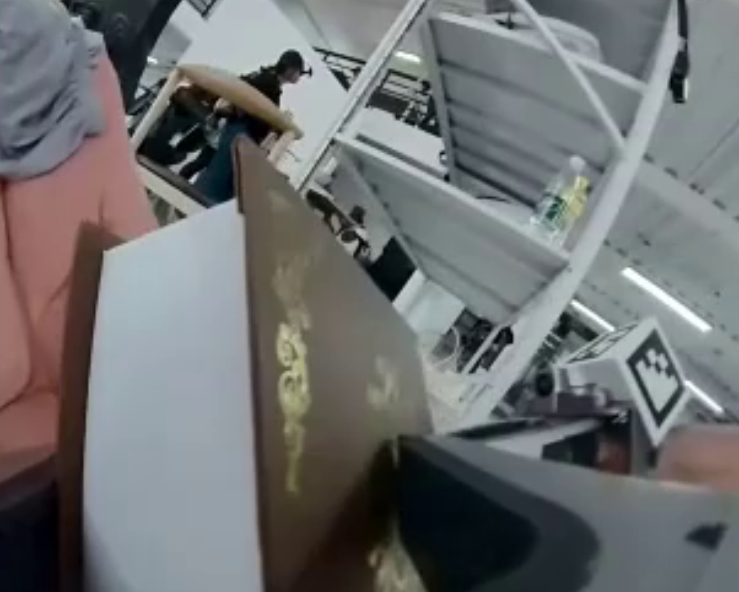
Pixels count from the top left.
Locate the grey cloth and estimate the distance from the camera (m). Answer: (38, 94), 0.264 metres
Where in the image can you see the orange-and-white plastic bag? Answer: orange-and-white plastic bag not visible
What's the z-distance of pixel (89, 87) from the camera? Report lengths in m. Answer: 0.335
